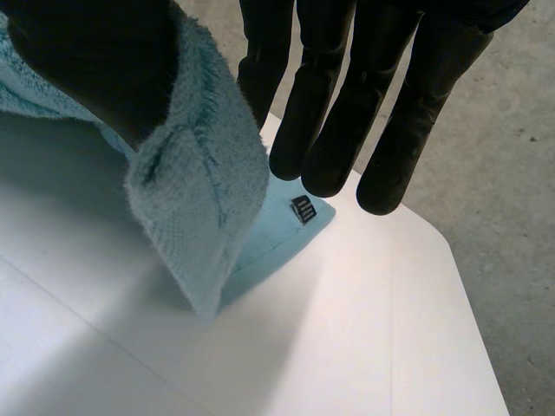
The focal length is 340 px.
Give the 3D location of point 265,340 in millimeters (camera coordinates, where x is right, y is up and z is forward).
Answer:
(-5, -83, 211)

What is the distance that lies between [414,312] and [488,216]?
1.225 feet

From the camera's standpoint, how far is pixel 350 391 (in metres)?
0.218

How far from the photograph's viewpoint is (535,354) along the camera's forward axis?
677mm

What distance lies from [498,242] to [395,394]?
50.6 centimetres

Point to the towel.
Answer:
[200, 191]

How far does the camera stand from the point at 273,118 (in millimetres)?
645

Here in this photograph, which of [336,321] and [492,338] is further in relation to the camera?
[492,338]

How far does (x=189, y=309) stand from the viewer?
7.68 inches

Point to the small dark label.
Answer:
[303, 209]

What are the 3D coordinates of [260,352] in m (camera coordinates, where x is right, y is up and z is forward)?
(-0.008, -0.087, 0.201)

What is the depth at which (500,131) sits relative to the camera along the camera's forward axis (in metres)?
0.557

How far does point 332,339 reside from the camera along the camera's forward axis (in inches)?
9.64

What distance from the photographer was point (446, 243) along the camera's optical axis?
0.592 m

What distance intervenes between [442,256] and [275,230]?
13.61 inches

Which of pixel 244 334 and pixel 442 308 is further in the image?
pixel 442 308

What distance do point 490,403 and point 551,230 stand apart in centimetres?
43.2

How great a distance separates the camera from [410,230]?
0.544 m

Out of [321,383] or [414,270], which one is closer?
[321,383]
